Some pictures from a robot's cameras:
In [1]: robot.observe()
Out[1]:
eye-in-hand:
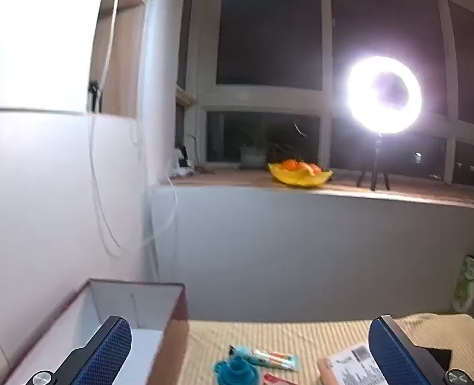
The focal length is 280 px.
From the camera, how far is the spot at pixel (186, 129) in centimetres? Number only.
148
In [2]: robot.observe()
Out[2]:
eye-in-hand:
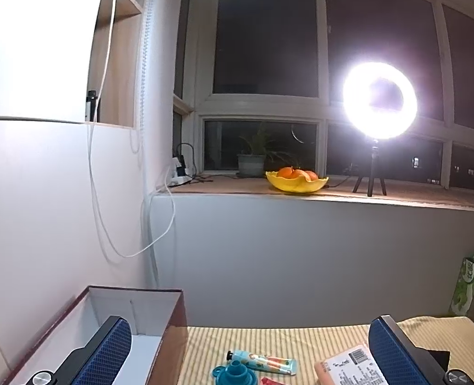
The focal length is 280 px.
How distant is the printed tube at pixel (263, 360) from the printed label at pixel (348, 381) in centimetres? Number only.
15
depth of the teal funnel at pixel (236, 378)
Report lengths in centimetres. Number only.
33
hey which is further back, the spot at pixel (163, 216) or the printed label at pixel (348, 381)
spot at pixel (163, 216)
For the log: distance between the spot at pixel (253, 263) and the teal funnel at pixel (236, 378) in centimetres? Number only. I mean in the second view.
50
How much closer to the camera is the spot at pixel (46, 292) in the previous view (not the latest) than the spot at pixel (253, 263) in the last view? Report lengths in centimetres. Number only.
48
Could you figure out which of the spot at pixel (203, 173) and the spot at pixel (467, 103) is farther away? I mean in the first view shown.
spot at pixel (467, 103)
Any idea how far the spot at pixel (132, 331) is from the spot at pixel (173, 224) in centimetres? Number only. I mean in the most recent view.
40
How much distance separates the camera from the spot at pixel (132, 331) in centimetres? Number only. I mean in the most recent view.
46
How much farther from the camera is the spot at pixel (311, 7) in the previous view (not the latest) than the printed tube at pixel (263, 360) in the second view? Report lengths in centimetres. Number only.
99
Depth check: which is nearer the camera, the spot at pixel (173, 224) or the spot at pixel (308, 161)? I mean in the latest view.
spot at pixel (173, 224)
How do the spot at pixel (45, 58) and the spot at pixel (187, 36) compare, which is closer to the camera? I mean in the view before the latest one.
spot at pixel (45, 58)
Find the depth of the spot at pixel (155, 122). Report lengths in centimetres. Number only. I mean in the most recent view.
89
